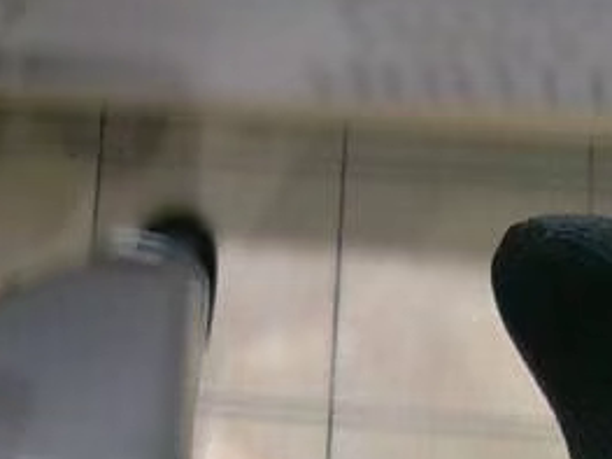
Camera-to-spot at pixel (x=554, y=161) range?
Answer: 27.9 inches
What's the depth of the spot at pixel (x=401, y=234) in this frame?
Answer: 27.4 inches
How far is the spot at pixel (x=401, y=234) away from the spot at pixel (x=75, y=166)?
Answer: 9.5 inches
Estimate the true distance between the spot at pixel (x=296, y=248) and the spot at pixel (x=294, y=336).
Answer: 2.5 inches
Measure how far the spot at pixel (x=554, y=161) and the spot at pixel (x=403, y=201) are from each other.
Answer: 4.4 inches
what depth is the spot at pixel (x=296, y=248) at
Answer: 27.1 inches
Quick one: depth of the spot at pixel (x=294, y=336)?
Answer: 27.2 inches
